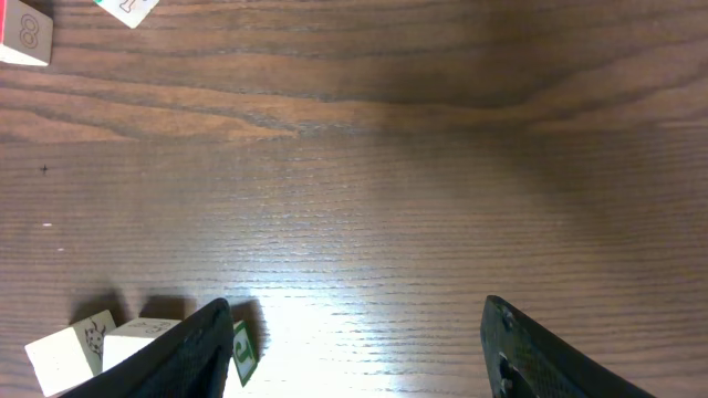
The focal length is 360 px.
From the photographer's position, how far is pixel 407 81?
21.6 cm

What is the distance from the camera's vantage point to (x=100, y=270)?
22.4cm

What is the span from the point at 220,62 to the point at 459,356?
9.11 inches

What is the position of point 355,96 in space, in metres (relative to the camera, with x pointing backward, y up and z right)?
(-0.217, 0.061, 0.003)

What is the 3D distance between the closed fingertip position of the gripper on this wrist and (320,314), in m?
0.131

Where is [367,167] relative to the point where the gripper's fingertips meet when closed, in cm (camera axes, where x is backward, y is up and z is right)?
(-12.2, 5.3, 1.0)

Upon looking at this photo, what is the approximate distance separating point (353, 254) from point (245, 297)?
72mm

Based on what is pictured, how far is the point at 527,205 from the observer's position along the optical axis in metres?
0.214

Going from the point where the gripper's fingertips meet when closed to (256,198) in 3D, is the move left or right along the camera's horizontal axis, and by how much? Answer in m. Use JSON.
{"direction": "left", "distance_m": 0.058}

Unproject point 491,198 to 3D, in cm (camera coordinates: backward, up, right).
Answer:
(-21.5, -0.1, 8.4)

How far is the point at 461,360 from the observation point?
216 millimetres

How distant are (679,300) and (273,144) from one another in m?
0.259

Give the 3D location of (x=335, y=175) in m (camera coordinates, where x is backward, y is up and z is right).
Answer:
(-0.218, 0.013, -0.009)

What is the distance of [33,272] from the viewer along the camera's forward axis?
0.741 ft

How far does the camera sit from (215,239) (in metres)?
0.221

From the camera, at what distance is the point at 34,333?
0.227 meters

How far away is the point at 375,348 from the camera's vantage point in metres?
0.218

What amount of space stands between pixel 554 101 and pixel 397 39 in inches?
3.97

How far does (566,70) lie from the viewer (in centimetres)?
21.2

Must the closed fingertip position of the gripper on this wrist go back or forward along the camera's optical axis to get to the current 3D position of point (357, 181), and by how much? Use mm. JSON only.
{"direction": "forward", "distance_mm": 123}

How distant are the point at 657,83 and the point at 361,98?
0.175 metres

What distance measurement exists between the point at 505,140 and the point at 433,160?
44 millimetres
